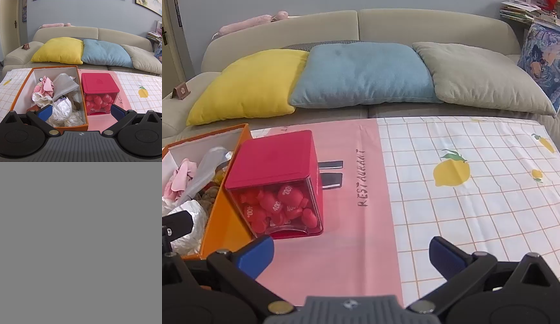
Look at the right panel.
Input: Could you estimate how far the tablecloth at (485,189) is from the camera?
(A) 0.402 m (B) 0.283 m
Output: A
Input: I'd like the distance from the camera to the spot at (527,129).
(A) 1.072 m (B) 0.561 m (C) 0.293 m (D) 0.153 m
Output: B
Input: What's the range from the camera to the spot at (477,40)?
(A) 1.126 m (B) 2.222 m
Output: A
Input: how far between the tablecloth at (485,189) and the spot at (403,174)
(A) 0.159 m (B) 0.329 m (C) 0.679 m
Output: A
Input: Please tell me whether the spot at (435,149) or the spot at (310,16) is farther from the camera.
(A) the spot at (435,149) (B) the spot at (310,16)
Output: B
